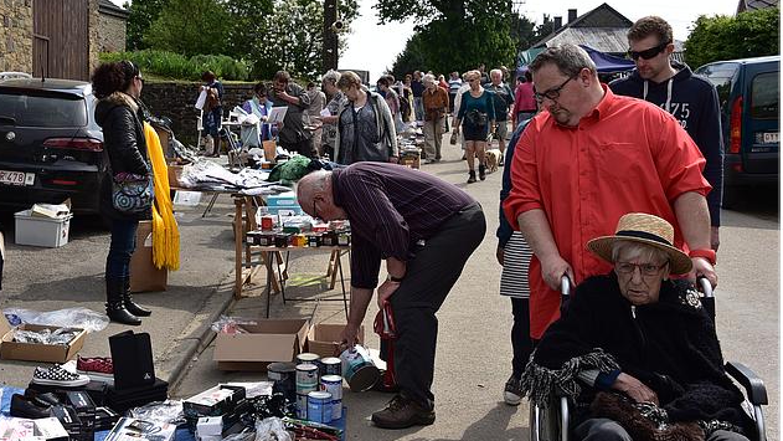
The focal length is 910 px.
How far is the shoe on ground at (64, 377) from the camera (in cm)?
537.9
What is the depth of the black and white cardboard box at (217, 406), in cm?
507.0
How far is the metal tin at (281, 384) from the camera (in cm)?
557.0
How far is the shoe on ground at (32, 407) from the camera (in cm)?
511.7
